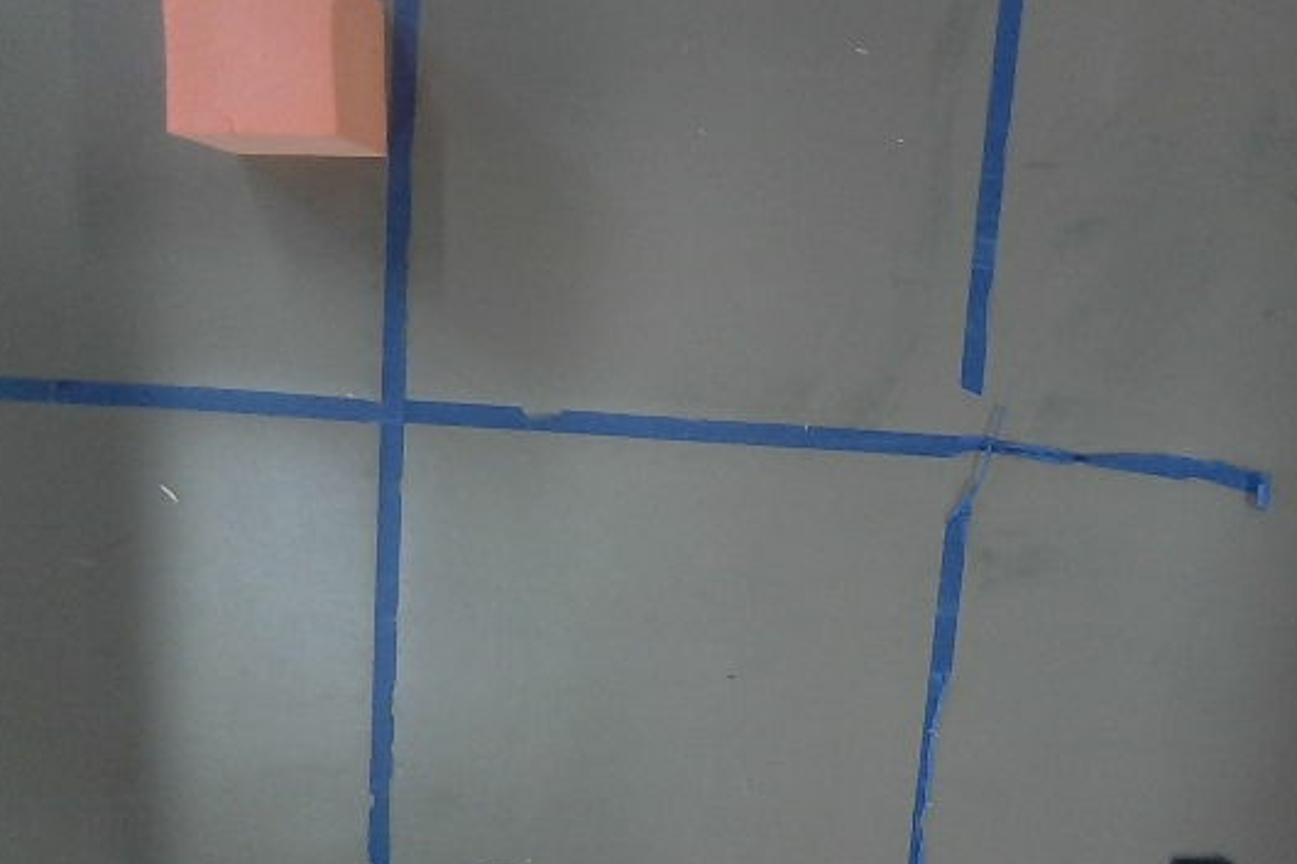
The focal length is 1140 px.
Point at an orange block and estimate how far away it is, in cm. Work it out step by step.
Location: (272, 55)
Edge pixels: (165, 57), (387, 57)
Size in the image = 387 - 165 = 222 px
Physical size ≈ 8.1 cm
Depth = focal length × physical size / size in the image = 1140 × 8.1 / 222 = 41.6 cm
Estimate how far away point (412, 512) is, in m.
0.488
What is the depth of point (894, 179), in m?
0.471
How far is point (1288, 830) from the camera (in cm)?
52.2
